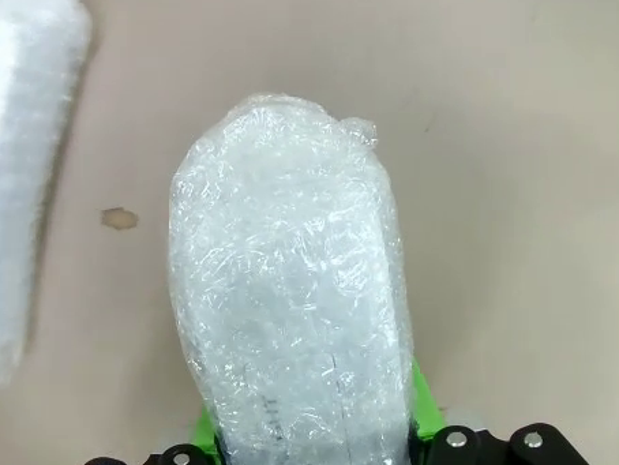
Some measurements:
| depth reading for point (63, 300) | 213 mm |
| deeper of point (593, 107) and point (375, 191) | Point (593, 107) |
| farther target (point (539, 122), point (34, 124)) | Point (539, 122) |
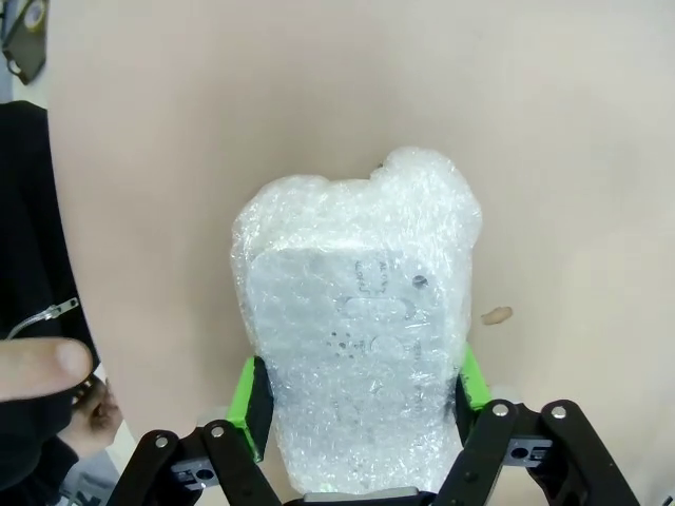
| depth reading for point (519, 97) | 148 mm |
| deeper of point (380, 63) and point (520, 271) | Point (520, 271) |
| farther target (point (397, 207), point (541, 219)) | Point (541, 219) |
